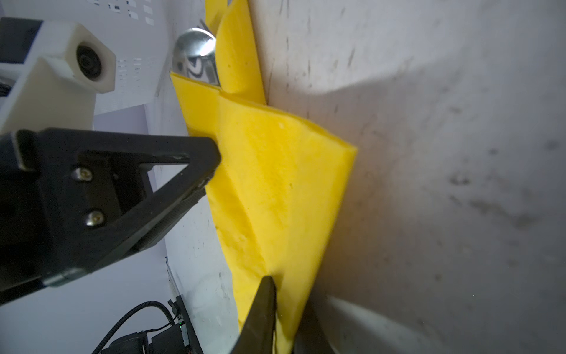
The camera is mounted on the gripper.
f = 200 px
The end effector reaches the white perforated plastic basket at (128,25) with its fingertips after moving 136 mm to the left, 118 mm up and 159 mm forward.
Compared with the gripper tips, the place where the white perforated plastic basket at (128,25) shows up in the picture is higher.
